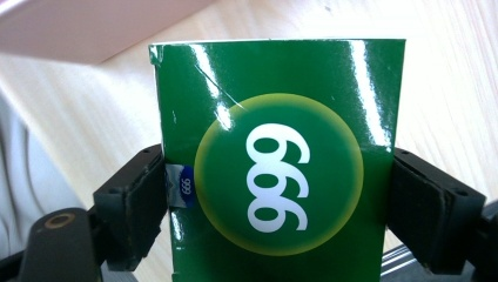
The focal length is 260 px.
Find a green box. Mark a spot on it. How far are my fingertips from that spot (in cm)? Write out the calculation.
Where the fingertips would meet: at (268, 155), depth ≈ 11.2 cm
Green box: at (276, 106), depth ≈ 7.6 cm
Ahead = object depth - fingertip depth = 7.6 - 11.2 = -3.6 cm
Right of the fingertips ≈ 0.0 cm
Down from the fingertips ≈ -1.7 cm
Total distance = √(ahead² + right² + down²) = √((-3.6)² + 0.0² + (-1.7)²) = 4.0 cm
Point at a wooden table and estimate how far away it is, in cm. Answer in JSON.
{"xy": [88, 118], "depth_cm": 23.9}
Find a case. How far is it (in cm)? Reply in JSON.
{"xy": [88, 28], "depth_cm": 15.5}
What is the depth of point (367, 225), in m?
0.082
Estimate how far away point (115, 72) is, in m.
0.232
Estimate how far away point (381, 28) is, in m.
0.232
